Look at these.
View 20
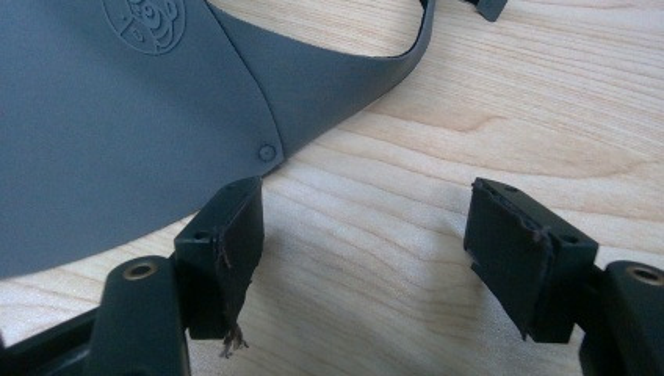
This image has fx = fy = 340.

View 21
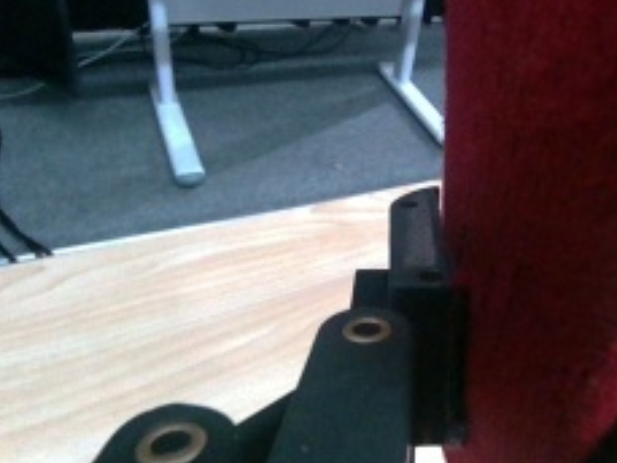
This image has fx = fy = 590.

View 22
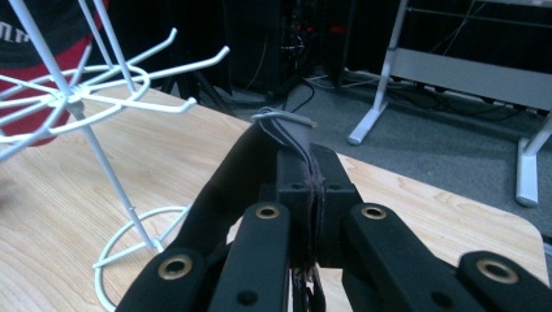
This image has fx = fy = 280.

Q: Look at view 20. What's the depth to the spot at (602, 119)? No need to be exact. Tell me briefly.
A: I'd estimate 5 in.
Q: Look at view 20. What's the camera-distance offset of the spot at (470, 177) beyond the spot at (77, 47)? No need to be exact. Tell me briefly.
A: Estimated 1 in.
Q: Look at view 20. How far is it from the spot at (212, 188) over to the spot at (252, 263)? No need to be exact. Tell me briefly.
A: That's roughly 2 in.
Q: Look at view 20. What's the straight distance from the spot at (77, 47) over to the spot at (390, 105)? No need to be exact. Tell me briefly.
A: approx 4 in
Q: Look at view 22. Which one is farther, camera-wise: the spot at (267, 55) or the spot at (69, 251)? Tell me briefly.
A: The spot at (267, 55) sits farther back.
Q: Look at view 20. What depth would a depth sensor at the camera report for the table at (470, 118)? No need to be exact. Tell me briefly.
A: Maybe 5 in.
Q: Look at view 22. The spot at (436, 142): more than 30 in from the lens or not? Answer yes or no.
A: yes
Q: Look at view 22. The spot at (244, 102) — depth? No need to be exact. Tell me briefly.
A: The depth is 69 in.
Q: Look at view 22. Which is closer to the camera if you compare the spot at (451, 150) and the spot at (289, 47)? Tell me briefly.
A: The spot at (451, 150) sits closer.
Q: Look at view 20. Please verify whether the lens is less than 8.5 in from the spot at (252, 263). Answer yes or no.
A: yes
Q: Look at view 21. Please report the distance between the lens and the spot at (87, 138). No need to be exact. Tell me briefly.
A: It's roughly 64 in from the lens.
